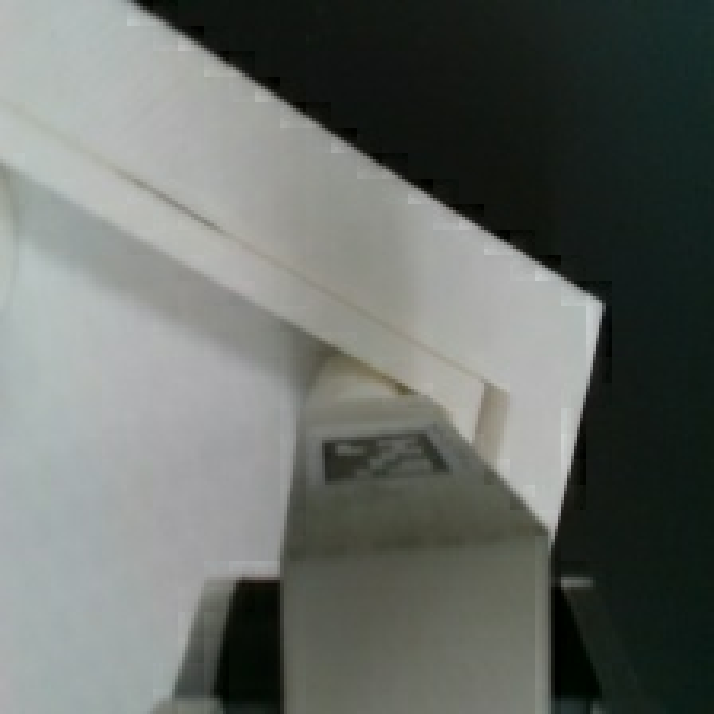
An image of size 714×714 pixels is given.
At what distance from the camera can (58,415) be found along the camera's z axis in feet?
0.471

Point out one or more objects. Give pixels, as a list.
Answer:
- leg (400, 543)

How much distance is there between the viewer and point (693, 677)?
0.592 ft

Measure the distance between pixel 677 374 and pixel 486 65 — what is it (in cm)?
8.7

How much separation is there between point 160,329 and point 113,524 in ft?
0.119

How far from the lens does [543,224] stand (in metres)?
0.155

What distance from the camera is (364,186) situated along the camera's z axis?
0.397ft

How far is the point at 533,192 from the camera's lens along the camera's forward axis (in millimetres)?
153

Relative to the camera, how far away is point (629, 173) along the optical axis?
0.156m

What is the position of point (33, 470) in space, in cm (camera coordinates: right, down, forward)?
(-9.4, 1.9, 14.5)

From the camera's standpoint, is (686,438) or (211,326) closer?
(211,326)

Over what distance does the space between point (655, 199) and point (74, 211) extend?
171 millimetres

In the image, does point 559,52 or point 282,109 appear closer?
point 282,109

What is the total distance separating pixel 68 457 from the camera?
0.145m

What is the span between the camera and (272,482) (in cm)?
15.2

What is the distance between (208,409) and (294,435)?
1.00 inches

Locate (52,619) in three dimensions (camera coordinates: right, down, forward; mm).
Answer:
(-92, 45, 150)
